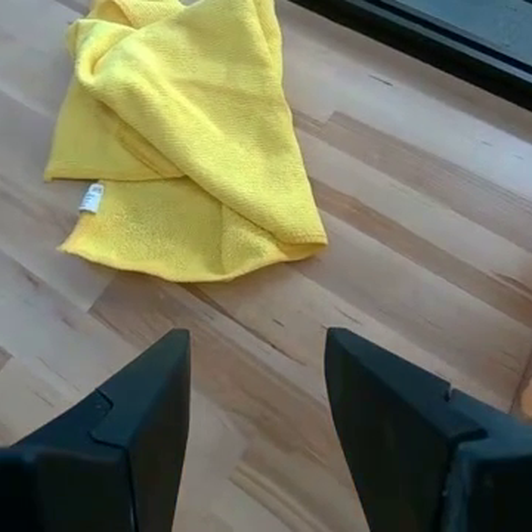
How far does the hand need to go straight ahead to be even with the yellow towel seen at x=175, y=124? 0.201 metres.
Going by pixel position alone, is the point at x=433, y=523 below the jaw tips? Yes.
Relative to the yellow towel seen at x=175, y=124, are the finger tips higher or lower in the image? Lower.
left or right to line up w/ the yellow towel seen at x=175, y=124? Left.
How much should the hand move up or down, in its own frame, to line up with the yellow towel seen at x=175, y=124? Up: 0.035 metres.
